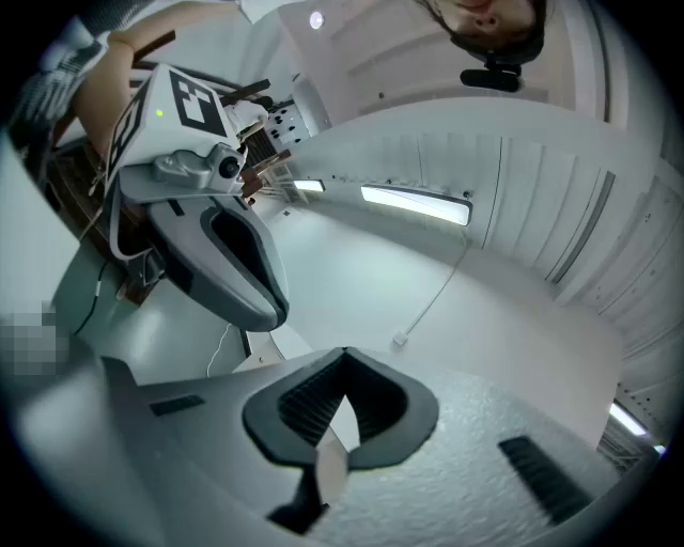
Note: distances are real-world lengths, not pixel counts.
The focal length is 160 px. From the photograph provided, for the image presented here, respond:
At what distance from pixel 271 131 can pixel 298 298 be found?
3.27 metres

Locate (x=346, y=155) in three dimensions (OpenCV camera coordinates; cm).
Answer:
(6.2, -165.7, 201.8)

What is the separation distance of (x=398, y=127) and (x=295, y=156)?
8.594 feet

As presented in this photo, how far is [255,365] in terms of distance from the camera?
876 mm

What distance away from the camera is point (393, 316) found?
4.377 feet

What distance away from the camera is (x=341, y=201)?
3072 millimetres

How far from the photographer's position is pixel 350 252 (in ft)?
6.95

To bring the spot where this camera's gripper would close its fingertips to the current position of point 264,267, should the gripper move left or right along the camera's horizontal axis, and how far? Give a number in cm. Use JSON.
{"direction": "left", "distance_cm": 4.9}

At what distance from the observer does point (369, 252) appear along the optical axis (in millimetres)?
1977

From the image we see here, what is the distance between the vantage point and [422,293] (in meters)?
1.36

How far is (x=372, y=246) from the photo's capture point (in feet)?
6.67

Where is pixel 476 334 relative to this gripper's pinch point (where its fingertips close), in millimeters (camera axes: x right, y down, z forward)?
(1010, 426, 854)

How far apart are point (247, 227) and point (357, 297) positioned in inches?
60.84

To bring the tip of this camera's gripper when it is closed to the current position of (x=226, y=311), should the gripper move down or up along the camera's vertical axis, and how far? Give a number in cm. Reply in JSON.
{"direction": "up", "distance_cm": 3.0}

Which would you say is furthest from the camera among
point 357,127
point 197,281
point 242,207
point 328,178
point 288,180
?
point 288,180

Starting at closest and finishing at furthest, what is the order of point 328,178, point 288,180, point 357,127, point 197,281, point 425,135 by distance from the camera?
point 197,281, point 425,135, point 357,127, point 328,178, point 288,180

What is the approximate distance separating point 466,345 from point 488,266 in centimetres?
82.3

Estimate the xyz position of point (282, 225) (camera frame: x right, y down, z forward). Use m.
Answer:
(-1.438, -1.091, 3.678)

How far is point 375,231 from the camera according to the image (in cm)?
220.7

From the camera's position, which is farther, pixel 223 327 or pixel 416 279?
pixel 223 327

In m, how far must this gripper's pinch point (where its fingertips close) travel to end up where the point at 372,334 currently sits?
1.32

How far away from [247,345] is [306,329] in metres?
0.89

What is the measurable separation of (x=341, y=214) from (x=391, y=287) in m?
1.92

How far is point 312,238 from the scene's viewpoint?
8.973 ft

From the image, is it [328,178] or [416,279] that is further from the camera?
[328,178]

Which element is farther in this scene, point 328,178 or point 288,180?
point 288,180

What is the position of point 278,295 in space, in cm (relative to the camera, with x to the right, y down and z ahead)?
(-4.3, 1.6, 10.3)
